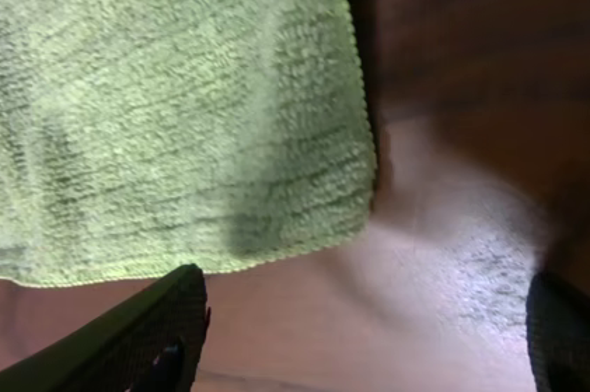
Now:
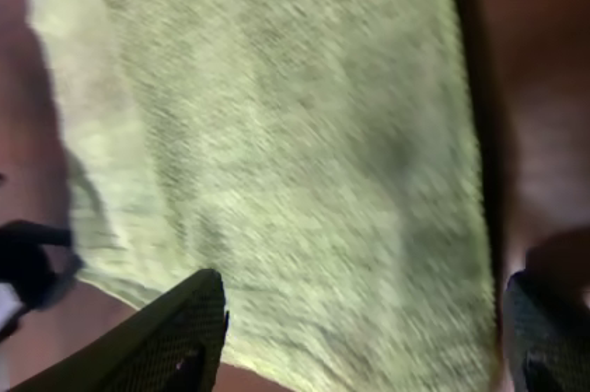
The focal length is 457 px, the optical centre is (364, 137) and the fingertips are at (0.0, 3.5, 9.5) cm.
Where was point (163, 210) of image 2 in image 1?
out of view
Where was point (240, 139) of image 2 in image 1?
[77, 16]
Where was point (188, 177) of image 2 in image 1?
[15, 83]
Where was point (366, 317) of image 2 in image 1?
[243, 150]
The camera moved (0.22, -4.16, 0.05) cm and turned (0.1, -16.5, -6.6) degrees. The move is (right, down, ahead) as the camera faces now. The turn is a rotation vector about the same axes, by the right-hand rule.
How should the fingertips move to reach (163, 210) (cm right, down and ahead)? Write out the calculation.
Same point in image 1: out of view, so can't triangulate
Estimated depth: about 19.1 cm
Right of the camera = (x - centre x) * depth / focal length = (163 - 364) * 19.1 / 457 = -8.4 cm
Down from the camera = (y - centre y) * depth / focal length = (210 - 137) * 19.1 / 457 = 3.1 cm
Offset = (right, down, depth) - fingertips = (-8.4, 3.1, 19.1) - (0.0, 3.5, 9.5) = (-8.4, -0.4, 9.6) cm
If I closed now, would that point be between the fingertips? no
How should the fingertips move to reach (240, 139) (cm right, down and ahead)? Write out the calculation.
Same point in image 1: (77, 16)
Lens distortion: small
Without the rotation = (77, 16) rotated by (-0.1, 16.5, 6.6) degrees = (249, 10)
Parallax in y = 10 - 139 = -129 px
Pixels from centre = 10 - 137 = -127 px
Depth = (focal length * move down - pixels from centre * move ahead) / parallax = (457 * (-4.16) - (-127) * 0.05) / (-129) = (-1901.12 - (-6.35)) / (-129) = -1894.77 / (-129) = 14.7 cm
Right of the camera = (x - centre x) * depth / focal length = (240 - 364) * 14.7 / 457 = -4.0 cm
Down from the camera = (y - centre y) * depth / focal length = (139 - 137) * 14.7 / 457 = 0.1 cm
Offset = (right, down, depth) - fingertips = (-4.0, 0.1, 14.7) - (0.0, 3.5, 9.5) = (-4.0, -3.4, 5.2) cm
If I closed now, would that point be between the fingertips? no
